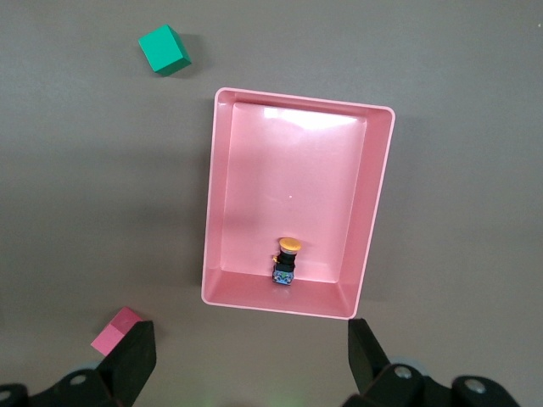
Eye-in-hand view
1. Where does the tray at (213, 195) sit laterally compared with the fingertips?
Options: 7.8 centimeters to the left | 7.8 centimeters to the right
7.8 centimeters to the left
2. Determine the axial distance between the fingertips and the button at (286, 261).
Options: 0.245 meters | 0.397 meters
0.397 meters
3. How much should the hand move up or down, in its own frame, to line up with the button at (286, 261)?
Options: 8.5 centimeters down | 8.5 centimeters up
8.5 centimeters down
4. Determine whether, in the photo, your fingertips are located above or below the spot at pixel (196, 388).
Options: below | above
above
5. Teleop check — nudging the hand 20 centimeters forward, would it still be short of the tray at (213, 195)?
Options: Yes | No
Yes
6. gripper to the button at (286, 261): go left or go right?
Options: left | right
right
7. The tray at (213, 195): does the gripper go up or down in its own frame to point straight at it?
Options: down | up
up
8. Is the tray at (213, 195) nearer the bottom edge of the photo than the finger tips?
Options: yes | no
no
